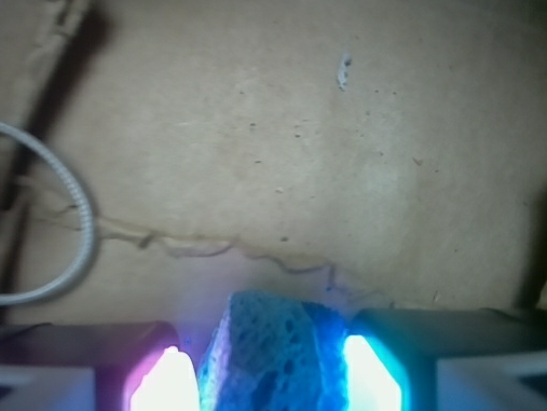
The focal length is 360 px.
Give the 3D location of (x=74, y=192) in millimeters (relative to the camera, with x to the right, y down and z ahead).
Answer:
(-37, -3, 64)

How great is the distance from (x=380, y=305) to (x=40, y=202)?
67mm

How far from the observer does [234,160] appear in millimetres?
67

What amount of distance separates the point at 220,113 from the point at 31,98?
0.113 feet

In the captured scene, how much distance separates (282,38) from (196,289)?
51 millimetres

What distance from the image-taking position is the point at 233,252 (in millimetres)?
66

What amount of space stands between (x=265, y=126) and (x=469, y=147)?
0.131 ft

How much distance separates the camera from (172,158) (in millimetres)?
66

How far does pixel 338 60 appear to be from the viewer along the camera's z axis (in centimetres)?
6.9

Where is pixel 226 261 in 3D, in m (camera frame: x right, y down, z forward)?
(-0.009, 0.010, 0.066)

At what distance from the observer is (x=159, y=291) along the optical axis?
65mm

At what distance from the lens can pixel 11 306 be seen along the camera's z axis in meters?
0.061

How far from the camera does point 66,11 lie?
2.40 inches

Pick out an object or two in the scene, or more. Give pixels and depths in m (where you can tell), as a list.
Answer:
- brown paper liner (353, 118): 0.069 m
- blue sponge (267, 387)

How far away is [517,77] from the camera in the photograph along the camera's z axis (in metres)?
0.072
